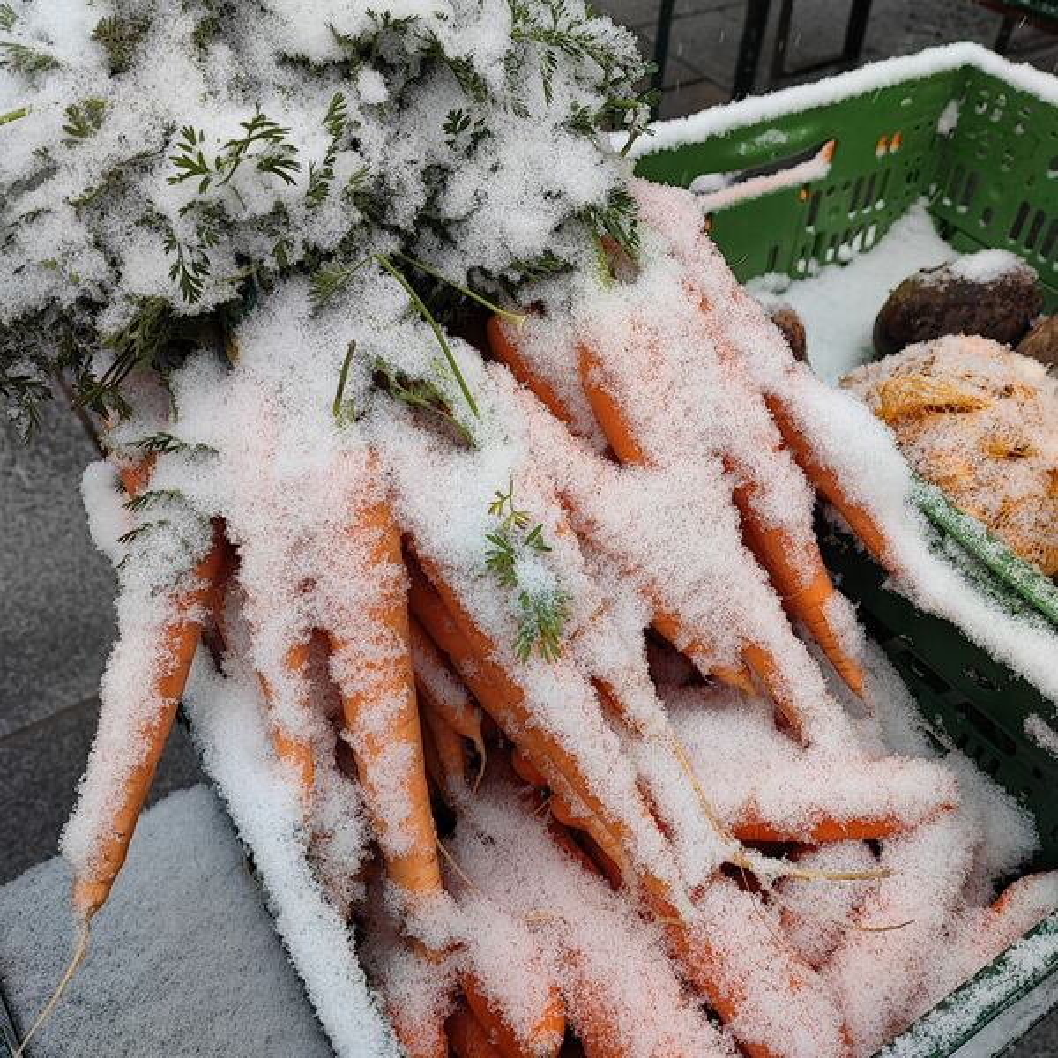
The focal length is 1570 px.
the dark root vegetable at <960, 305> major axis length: 3.6 inches.
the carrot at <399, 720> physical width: 1.1 inches.
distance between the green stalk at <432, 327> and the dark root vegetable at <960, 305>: 14.7 inches.
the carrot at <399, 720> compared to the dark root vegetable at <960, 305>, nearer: The carrot.
